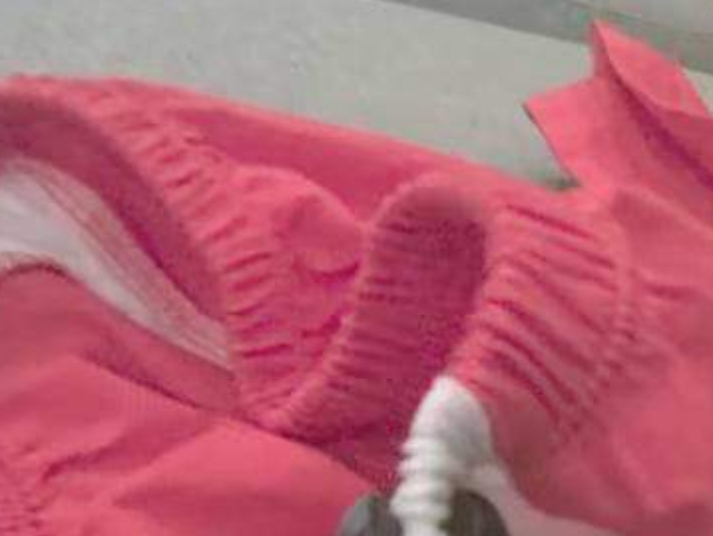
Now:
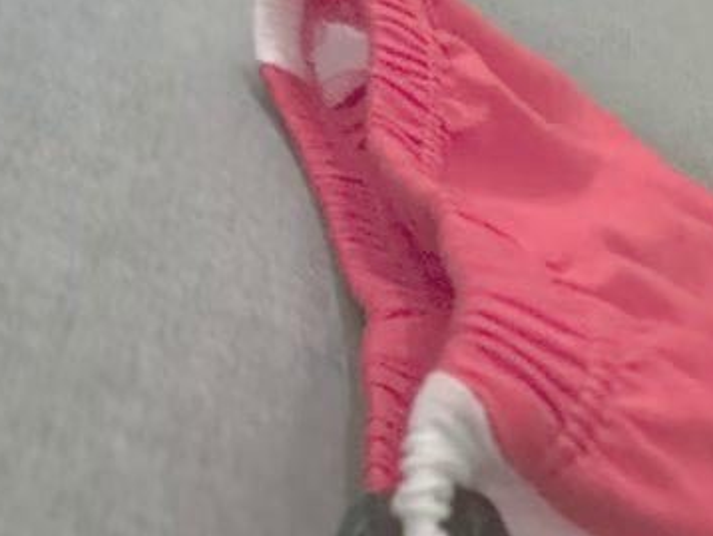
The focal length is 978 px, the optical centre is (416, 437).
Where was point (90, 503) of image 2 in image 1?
out of view
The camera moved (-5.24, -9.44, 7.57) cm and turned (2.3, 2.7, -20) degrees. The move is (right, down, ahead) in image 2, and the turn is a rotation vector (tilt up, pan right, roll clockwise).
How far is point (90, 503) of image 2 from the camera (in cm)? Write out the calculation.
Match in image 1: out of view, so can't triangulate
Depth ~ 12.2 cm
